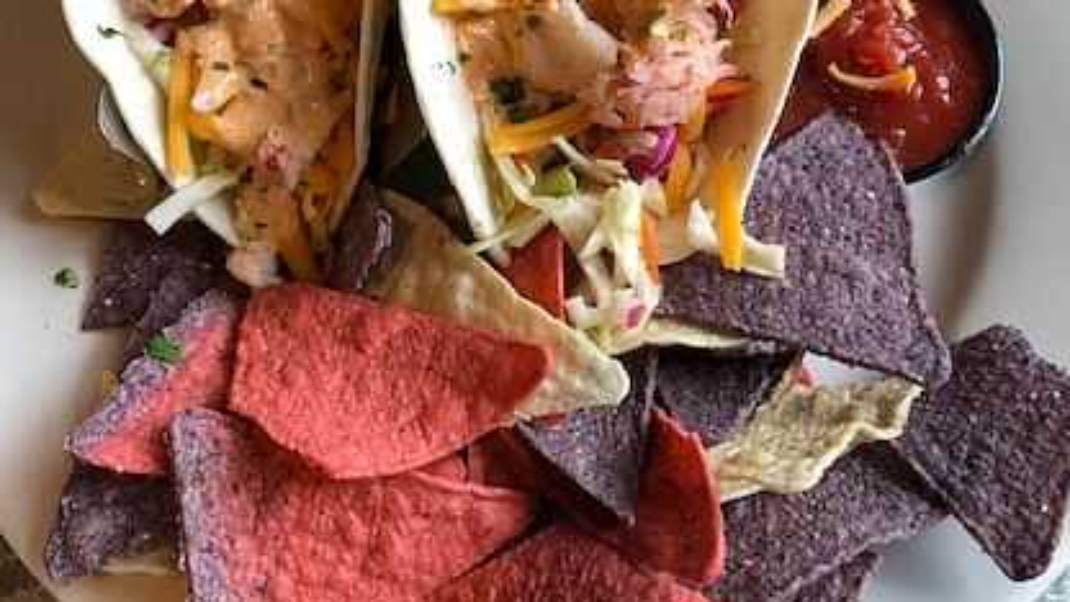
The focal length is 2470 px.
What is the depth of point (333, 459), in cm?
48.6
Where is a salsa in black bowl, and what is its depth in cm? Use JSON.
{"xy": [898, 55], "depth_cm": 55.8}
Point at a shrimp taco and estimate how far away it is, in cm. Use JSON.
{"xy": [600, 6], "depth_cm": 51.8}
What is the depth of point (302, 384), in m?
0.500
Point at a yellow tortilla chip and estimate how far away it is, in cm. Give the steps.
Pixel: (492, 310)
Endpoints: (384, 199), (618, 402)
Apparent span = √((618 - 384)² + (402 - 199)²) = 310 px
Real span ≈ 6.4 cm
Distance from the camera = focal length × real span / apparent span = 2470 × 6.4 / 310 = 51.0 cm
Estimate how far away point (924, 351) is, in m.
0.509
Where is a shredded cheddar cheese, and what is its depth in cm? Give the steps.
Pixel: (178, 111)
Endpoints: (178, 178), (181, 34)
Apparent span = √((181 - 178)² + (178 - 34)²) = 144 px
Real span ≈ 3.0 cm
Distance from the camera = focal length × real span / apparent span = 2470 × 3.0 / 144 = 51.5 cm
